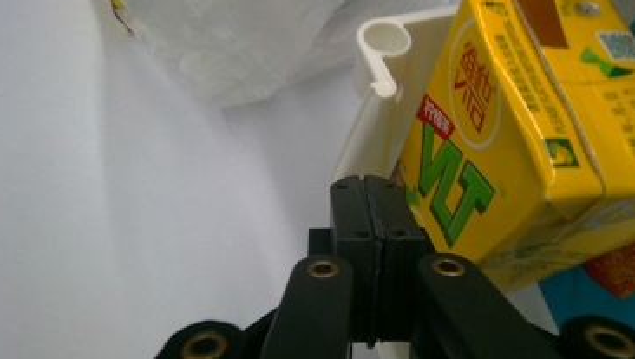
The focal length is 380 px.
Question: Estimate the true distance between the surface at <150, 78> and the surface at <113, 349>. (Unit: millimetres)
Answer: ~148 millimetres

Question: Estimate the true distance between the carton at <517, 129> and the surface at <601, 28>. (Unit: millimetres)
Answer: ~39 millimetres

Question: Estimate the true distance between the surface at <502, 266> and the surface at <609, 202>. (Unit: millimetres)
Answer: ~38 millimetres

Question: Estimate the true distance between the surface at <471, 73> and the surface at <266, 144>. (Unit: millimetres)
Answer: ~128 millimetres

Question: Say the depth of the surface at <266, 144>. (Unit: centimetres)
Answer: It's about 20.6 centimetres away.

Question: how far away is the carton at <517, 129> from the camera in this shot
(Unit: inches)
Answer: About 3.2 inches.

